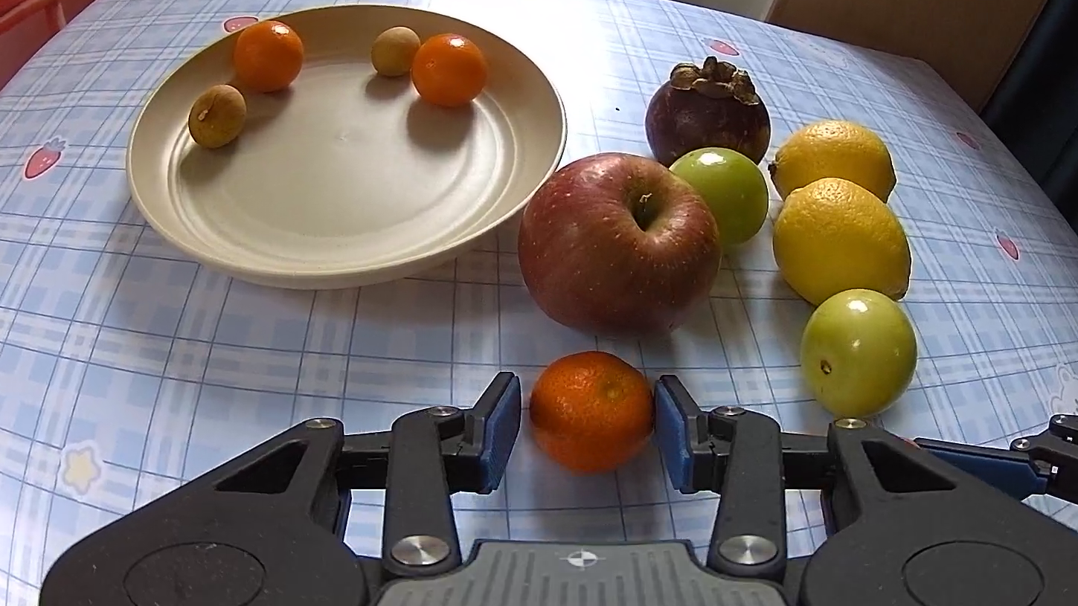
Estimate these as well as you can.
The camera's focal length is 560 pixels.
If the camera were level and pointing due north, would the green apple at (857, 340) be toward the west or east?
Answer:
east
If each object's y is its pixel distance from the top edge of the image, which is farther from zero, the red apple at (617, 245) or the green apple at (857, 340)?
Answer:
the green apple
